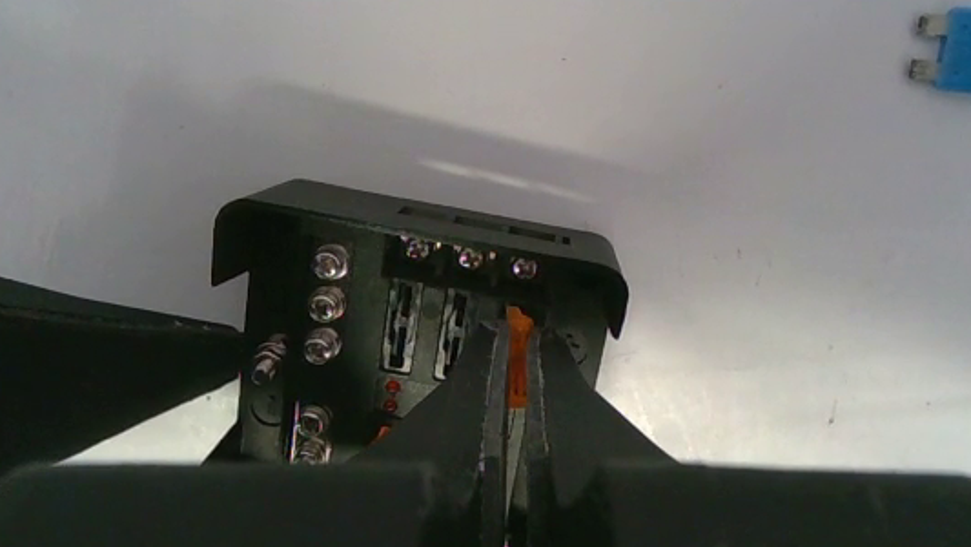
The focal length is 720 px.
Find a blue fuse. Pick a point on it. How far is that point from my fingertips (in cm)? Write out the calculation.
Where the fingertips would meet: at (504, 341), depth ≈ 14.9 cm
Blue fuse: at (970, 31), depth ≈ 15.9 cm
Ahead = object depth - fingertip depth = 15.9 - 14.9 = 1.0 cm
Right of the fingertips ≈ 10.4 cm
Down from the fingertips ≈ -6.8 cm
Distance = √(ahead² + right² + down²) = √(1.0² + 10.4² + (-6.8)²) = 12.5 cm
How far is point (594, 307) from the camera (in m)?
0.159
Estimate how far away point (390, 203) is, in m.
0.169
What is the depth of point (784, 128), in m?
0.169
